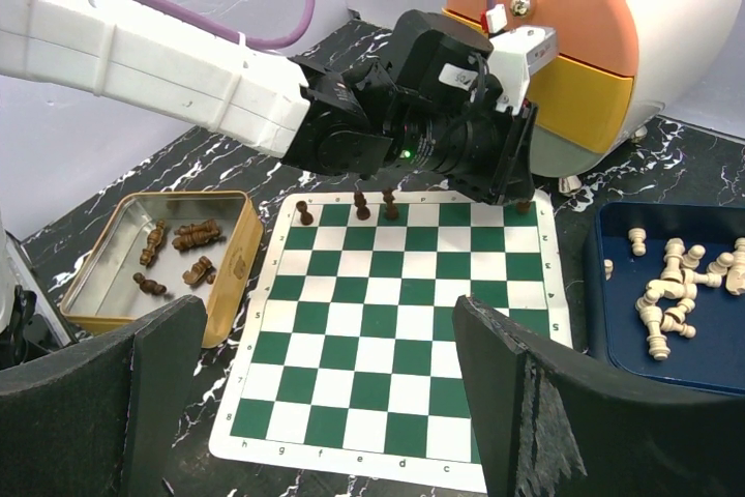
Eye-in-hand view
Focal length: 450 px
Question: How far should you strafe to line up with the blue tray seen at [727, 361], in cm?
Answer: Looks like 33.6 cm to the right.

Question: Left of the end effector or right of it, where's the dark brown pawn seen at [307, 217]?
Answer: Looks like left.

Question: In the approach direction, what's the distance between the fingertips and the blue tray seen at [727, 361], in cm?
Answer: I'd say 8.7 cm.

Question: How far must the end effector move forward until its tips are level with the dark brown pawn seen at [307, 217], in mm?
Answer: 314 mm forward.

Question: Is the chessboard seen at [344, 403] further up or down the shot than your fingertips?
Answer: The chessboard seen at [344, 403] is further down in the shot.

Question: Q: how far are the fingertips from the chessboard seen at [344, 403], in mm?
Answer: About 302 mm straight-line.

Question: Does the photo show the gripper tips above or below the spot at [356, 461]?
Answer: In the photo, the gripper tips are above the spot at [356, 461].

